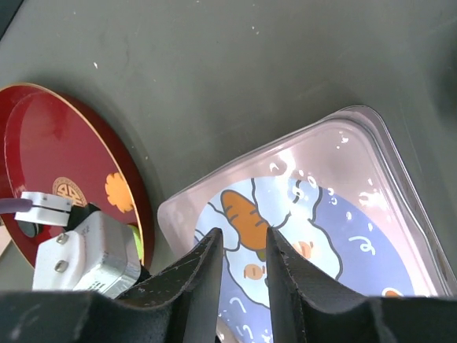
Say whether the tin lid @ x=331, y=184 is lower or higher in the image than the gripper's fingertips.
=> higher
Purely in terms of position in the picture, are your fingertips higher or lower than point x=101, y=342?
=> higher
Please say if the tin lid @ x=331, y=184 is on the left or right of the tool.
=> right
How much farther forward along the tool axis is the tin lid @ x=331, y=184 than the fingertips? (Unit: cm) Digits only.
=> 3.5
